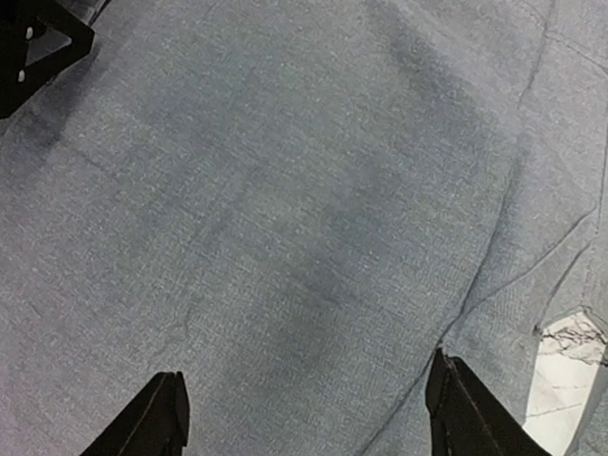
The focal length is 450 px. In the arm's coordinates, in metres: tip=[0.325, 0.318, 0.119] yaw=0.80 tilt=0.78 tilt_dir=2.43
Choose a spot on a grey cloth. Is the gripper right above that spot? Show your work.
Grey cloth: pixel (368, 126)
Going straight down, the gripper lands at: (309, 355)
Gap right in the picture ≈ 0.032 m
Gap up in the picture ≈ 0.109 m
Picture right, in the arm's axes = (cos(yaw), sin(yaw)) = (cos(0.80), sin(0.80)) = (0.697, 0.717)
Picture up, in the arm's axes = (-sin(yaw), cos(yaw)) = (-0.717, 0.697)
Move = gap right × picture right + gap up × picture up = 0.032 × (0.697, 0.717) + 0.109 × (-0.717, 0.697) = (-0.056, 0.099) m
Target = tip + move = (0.325, 0.318) + (-0.056, 0.099) = (0.269, 0.417) m
Length of the move = √((-0.056)² + 0.099²) = 0.114 m
Lined up (within 0.02 m)? 0.114 ≥ 0.02, so no
